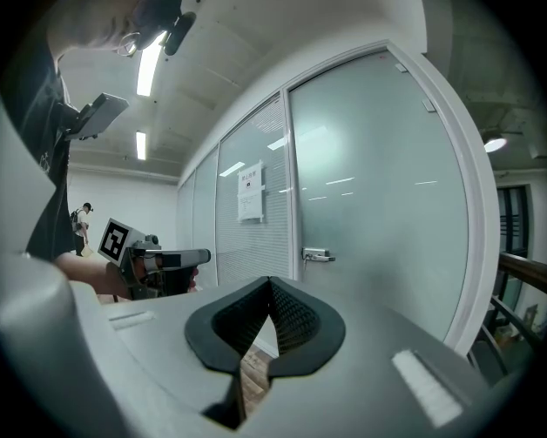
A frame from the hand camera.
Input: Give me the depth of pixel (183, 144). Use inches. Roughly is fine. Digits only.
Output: 125
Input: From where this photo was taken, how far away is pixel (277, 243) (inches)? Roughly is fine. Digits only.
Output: 34
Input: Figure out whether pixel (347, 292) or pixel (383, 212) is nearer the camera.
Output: pixel (383, 212)
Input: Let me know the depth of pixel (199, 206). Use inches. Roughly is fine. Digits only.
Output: 77
